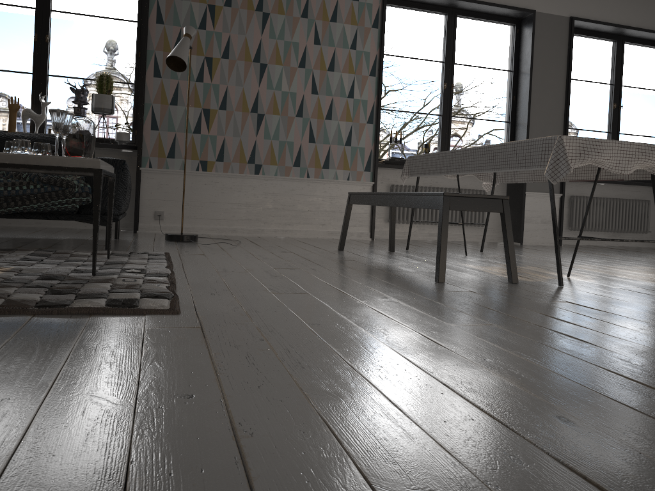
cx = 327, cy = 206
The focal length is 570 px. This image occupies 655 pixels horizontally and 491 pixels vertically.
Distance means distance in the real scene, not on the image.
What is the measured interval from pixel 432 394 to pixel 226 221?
4.44m

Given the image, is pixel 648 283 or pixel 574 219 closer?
pixel 648 283

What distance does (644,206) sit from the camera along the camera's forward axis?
7.07 meters

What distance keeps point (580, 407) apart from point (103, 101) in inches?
190

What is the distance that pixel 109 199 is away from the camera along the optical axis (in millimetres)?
3007

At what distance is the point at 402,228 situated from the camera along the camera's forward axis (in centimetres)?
626

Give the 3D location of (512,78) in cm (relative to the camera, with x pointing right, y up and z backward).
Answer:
(213, 147, -652)

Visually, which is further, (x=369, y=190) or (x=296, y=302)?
(x=369, y=190)

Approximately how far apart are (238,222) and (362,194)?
179cm

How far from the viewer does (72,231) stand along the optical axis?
4904 mm

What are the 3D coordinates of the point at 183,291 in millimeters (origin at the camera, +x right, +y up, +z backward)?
(-563, -331, -2217)

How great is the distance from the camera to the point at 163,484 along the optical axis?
2.44ft

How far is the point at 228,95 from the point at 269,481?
494cm

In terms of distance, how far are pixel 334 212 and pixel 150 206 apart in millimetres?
1781

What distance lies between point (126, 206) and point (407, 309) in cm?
252

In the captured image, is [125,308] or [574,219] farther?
[574,219]

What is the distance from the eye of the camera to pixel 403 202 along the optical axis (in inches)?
133

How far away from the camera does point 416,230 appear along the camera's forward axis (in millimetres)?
6312

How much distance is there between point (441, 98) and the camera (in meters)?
6.30

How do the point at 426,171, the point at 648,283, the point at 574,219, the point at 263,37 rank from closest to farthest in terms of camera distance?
the point at 648,283 < the point at 426,171 < the point at 263,37 < the point at 574,219

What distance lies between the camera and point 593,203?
686 cm

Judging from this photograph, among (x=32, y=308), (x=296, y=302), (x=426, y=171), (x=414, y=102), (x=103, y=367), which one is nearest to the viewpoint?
(x=103, y=367)

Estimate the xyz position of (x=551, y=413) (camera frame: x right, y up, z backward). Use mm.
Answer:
(424, -393, -1073)
